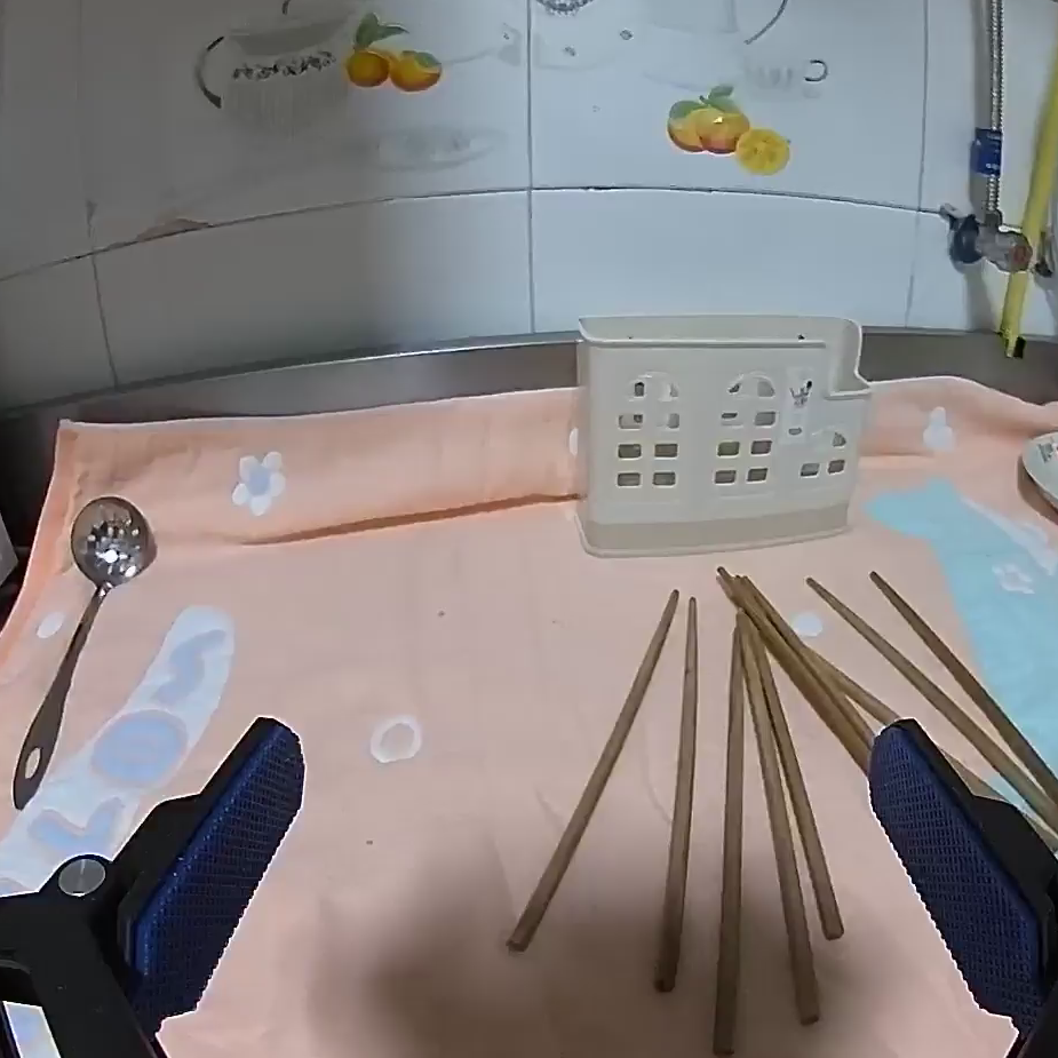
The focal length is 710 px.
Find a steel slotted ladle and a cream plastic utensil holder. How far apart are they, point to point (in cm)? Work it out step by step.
Steel slotted ladle: pixel (81, 623), depth ≈ 37.1 cm
Cream plastic utensil holder: pixel (722, 435), depth ≈ 41.8 cm
Difference across the image ≈ 42.7 cm
Depth difference = 41.8 − 37.1 = 4.7 cm
Distance = √(difference across the image² + depth difference²) = √(42.7² + 4.7²) = 43.0 cm
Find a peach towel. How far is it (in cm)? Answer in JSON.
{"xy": [407, 612], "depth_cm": 39.7}
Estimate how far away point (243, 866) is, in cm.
8.1
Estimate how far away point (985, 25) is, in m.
0.42
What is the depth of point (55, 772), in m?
0.27
